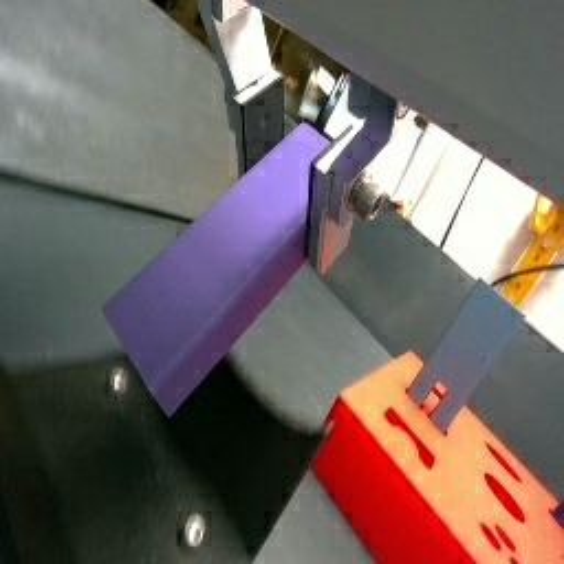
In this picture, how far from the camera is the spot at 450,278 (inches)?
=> 20.7
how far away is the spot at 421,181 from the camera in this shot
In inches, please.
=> 25.7
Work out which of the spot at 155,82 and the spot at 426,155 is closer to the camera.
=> spot at 155,82
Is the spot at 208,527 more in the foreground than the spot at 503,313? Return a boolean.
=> true
